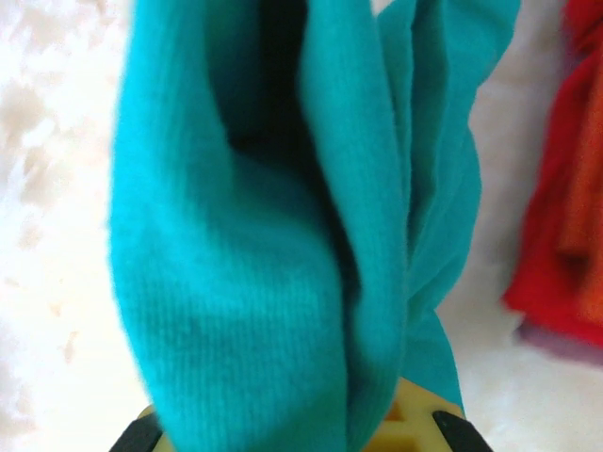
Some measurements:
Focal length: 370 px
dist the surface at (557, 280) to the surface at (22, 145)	0.327m.
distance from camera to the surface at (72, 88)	0.257m.
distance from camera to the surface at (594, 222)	0.137m.
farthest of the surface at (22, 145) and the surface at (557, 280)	The surface at (22, 145).
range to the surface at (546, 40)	0.209m.
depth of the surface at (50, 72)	0.262m.
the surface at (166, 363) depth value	0.050m.
